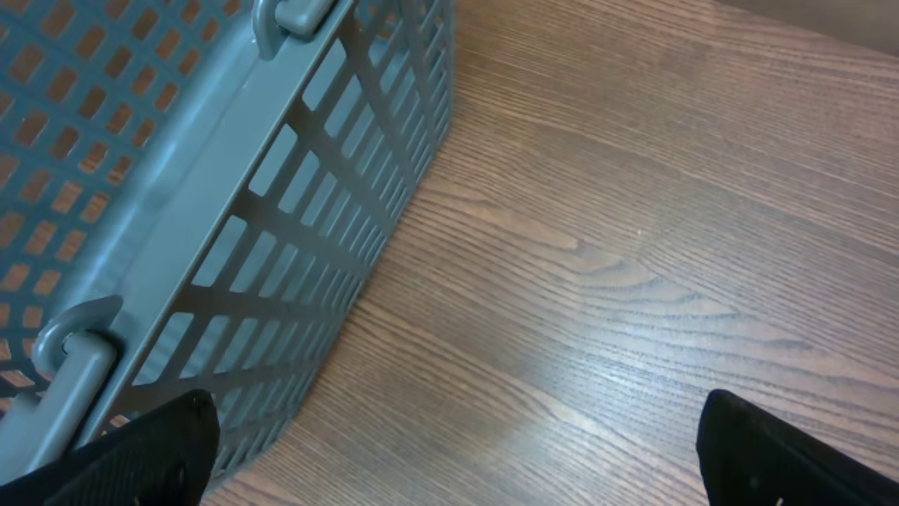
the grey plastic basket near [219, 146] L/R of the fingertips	left
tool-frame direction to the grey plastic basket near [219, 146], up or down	up
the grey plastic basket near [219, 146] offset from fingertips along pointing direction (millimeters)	59
